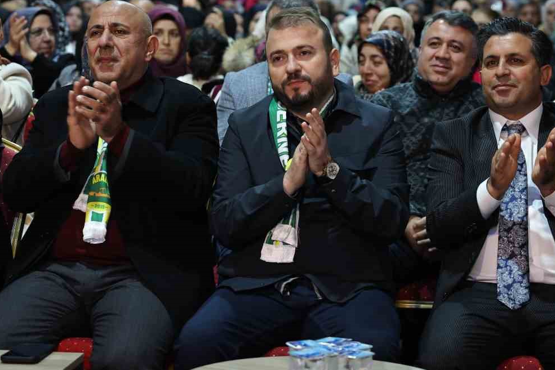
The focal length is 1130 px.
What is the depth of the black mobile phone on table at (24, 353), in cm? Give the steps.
Endpoints: (3, 353), (51, 353)
True size ≈ 14.8 cm
Size in pixels = 51 - 3 = 48 px
Distance = focal length * true size / size in pixels = 1130 * 14.8 / 48 = 348.4 cm
